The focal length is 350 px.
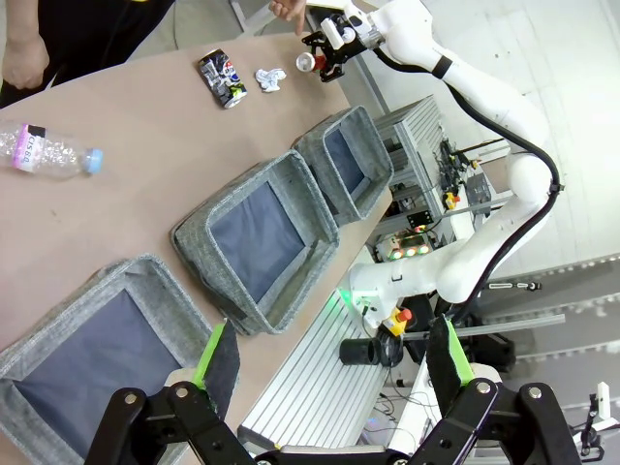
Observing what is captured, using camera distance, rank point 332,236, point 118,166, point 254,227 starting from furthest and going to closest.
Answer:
point 332,236 → point 254,227 → point 118,166

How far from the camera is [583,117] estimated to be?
2.507 m

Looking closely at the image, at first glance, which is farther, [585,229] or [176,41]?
[585,229]

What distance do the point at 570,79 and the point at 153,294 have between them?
3.643 m

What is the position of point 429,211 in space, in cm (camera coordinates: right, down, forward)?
(71.8, -16.5, 208.9)

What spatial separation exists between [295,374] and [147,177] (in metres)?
0.596

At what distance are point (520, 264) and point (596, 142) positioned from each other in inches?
65.65

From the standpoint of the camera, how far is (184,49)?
570mm

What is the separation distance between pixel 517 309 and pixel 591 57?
269.5 centimetres

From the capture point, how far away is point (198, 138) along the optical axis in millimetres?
572

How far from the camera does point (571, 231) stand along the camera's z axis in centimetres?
307.4

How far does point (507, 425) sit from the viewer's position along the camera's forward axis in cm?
8.6

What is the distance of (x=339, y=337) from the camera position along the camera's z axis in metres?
1.001

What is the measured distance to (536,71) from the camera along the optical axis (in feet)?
8.480

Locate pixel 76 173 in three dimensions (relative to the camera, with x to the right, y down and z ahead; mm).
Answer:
(-312, -85, 383)

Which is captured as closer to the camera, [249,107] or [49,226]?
[49,226]

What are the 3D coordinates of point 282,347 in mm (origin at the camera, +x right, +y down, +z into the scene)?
(-58, 203, 632)

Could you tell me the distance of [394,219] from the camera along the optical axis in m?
2.200

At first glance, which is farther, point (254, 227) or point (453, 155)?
point (453, 155)

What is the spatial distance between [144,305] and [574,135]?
3.710m

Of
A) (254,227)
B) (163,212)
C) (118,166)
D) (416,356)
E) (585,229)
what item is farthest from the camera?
(585,229)

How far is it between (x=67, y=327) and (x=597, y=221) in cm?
415.6

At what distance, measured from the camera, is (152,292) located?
1.436 feet
